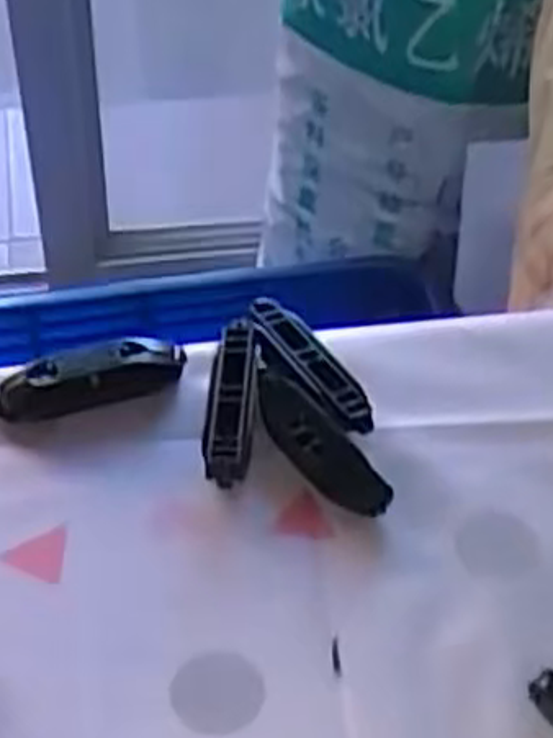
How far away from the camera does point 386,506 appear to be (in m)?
0.44

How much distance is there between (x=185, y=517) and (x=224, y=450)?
0.03 m

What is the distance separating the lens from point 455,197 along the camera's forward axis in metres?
0.95

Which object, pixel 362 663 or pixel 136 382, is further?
pixel 136 382

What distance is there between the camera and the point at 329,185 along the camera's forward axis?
1029mm

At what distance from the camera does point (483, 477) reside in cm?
44.8

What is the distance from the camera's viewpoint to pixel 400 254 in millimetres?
992

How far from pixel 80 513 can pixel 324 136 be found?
0.62m

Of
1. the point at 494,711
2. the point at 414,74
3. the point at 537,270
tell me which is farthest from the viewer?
the point at 414,74

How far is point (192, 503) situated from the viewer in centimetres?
44.1

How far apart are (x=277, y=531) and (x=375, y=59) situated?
58.5cm

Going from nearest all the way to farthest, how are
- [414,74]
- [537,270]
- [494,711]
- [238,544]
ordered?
[494,711]
[238,544]
[537,270]
[414,74]

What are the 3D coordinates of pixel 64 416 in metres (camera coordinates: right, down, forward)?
(-0.087, 0.020, 0.465)

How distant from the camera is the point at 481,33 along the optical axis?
856mm

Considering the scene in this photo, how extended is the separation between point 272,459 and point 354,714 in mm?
108

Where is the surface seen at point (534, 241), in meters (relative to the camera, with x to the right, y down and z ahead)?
(0.153, -0.075, 0.679)

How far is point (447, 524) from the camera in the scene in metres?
0.43

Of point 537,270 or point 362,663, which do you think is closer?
point 362,663

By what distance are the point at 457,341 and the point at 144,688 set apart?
211 millimetres

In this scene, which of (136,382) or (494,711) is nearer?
(494,711)

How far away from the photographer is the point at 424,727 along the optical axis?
378mm

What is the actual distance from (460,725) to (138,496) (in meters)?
0.15

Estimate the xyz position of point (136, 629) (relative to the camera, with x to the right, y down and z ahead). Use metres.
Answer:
(-0.050, 0.093, 0.401)
